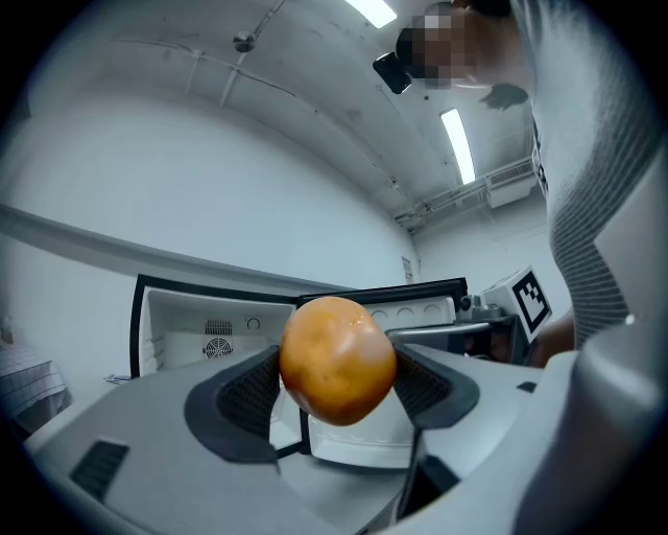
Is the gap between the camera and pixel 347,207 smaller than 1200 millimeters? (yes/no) No
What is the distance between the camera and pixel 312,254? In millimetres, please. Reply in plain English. The distance between the lens and pixel 312,254 is 1331 millimeters.
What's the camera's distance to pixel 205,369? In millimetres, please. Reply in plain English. The depth of pixel 205,369 is 44 millimeters.
